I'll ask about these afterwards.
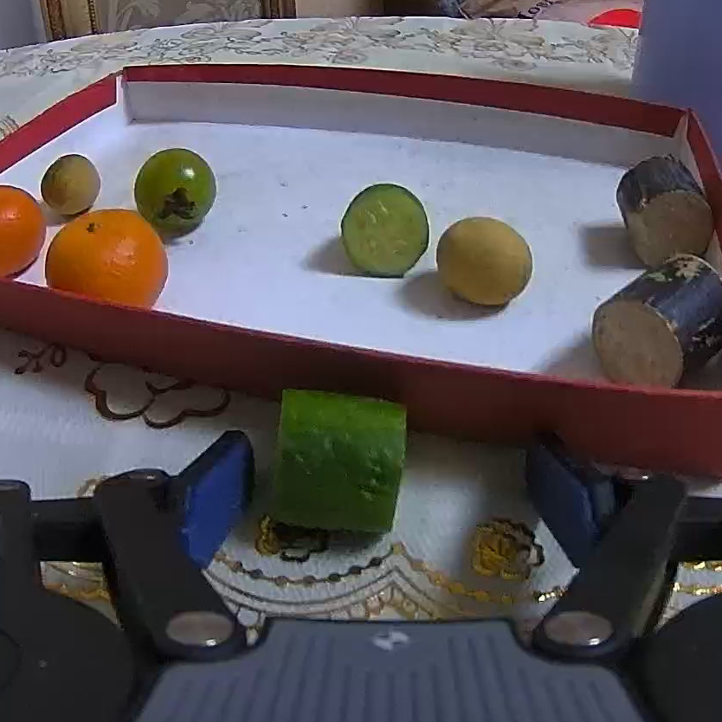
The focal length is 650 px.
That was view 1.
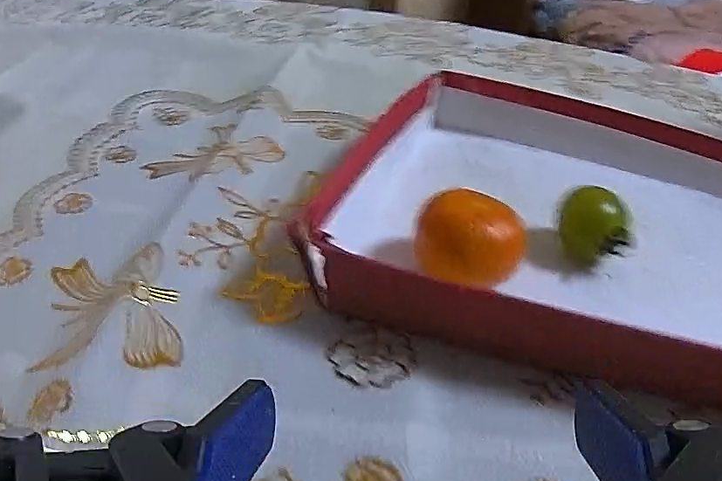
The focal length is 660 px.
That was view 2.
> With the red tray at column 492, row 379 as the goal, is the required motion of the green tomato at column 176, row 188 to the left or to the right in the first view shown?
right
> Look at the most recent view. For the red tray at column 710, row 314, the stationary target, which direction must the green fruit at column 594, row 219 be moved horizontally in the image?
right
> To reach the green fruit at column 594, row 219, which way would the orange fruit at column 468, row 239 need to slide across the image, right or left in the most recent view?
right
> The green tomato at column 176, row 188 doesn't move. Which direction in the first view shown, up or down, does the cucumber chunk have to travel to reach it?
up
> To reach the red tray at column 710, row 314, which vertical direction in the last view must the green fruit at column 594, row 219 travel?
down
